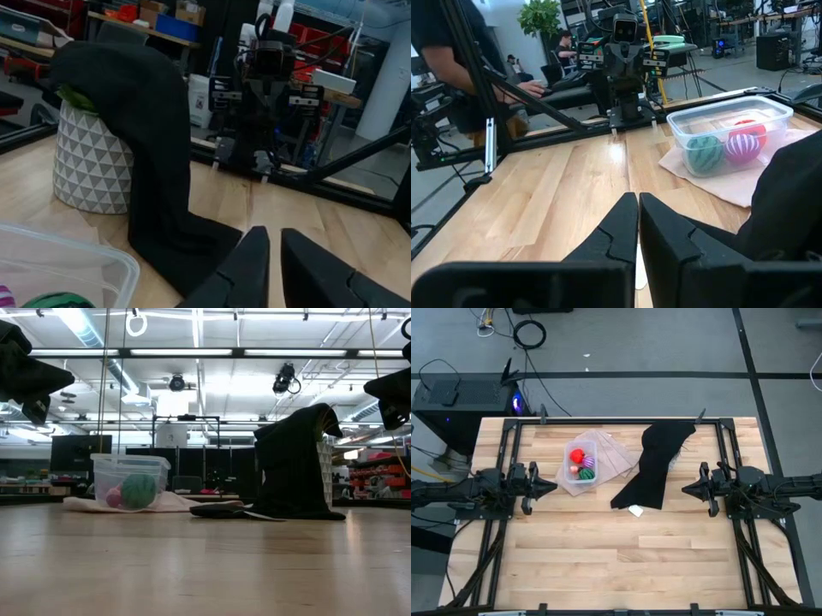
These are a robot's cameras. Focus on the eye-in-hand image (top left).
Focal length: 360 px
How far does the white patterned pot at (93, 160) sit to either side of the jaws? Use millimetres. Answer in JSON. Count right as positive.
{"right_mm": -195}
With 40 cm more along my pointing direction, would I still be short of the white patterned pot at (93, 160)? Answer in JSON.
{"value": false}
